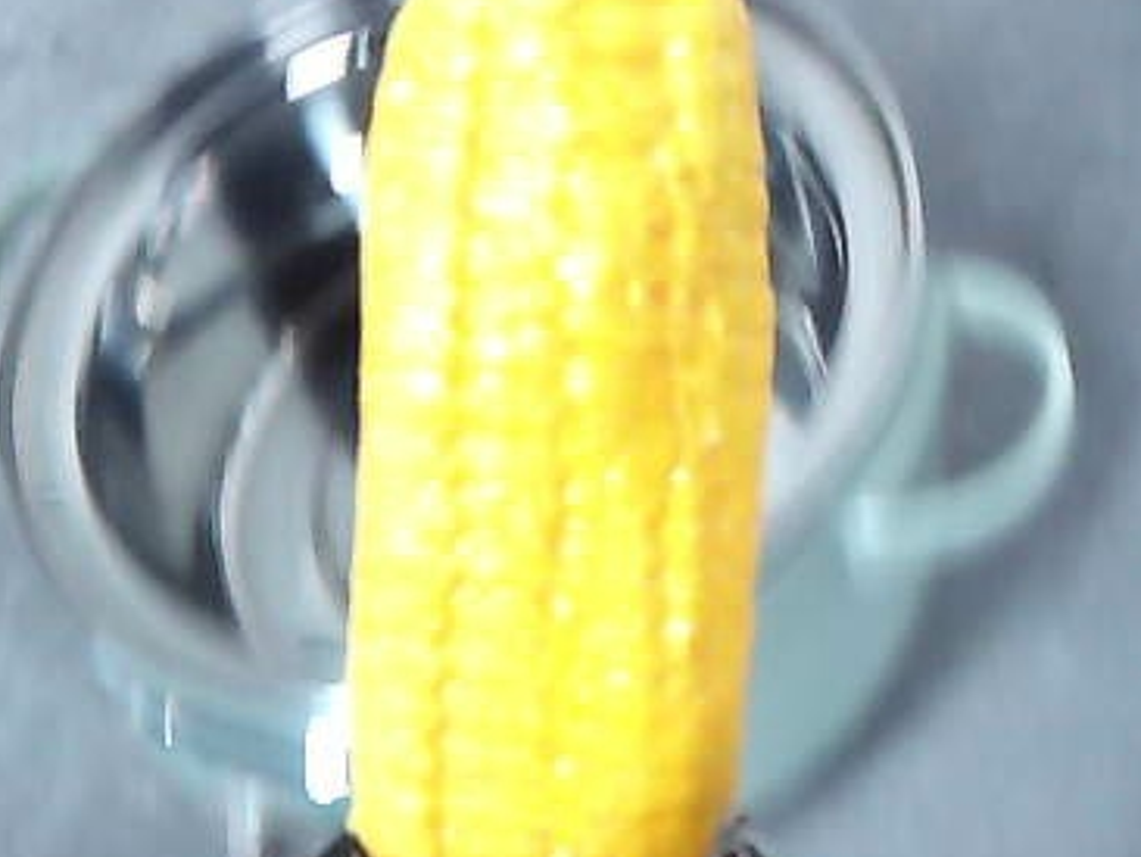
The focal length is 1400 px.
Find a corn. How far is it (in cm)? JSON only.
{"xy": [568, 300], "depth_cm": 10.8}
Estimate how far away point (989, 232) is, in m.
0.478
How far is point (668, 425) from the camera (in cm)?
11.1
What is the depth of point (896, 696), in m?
0.409
